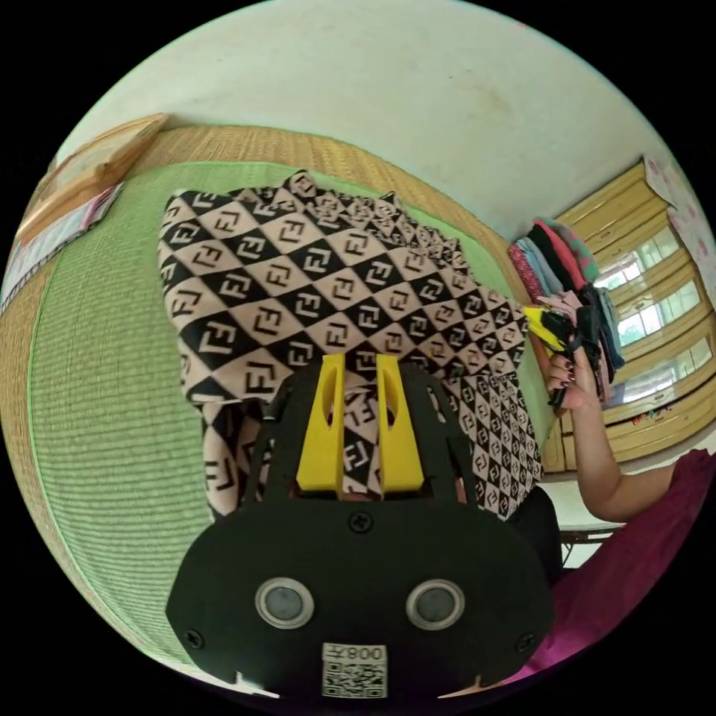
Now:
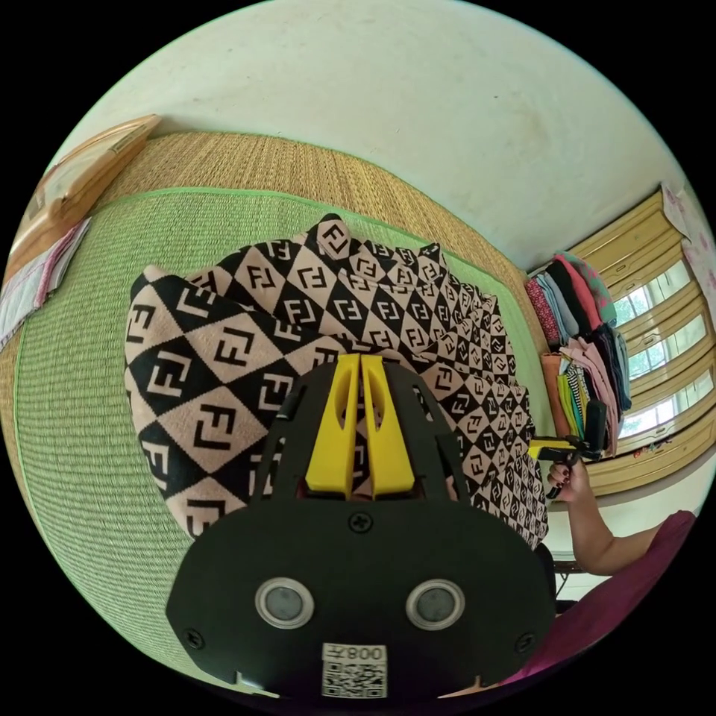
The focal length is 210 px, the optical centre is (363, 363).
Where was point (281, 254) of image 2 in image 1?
[266, 194]
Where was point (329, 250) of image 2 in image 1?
[299, 191]
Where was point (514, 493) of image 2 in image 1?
[490, 407]
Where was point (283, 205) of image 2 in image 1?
[268, 169]
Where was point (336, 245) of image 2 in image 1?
[304, 187]
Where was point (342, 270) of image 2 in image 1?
[309, 203]
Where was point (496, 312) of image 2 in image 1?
[457, 250]
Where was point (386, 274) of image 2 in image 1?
[346, 209]
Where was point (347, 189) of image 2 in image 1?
[320, 160]
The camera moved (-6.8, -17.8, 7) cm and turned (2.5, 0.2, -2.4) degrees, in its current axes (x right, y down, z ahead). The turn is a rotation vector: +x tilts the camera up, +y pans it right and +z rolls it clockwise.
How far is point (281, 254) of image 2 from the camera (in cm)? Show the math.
Match in image 1: (266, 194)
Lens distortion: too large to triangulate
Depth ≈ 25.0 cm
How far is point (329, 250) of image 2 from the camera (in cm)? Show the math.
Match in image 1: (299, 191)
Lens distortion: too large to triangulate
Depth ≈ 28.0 cm
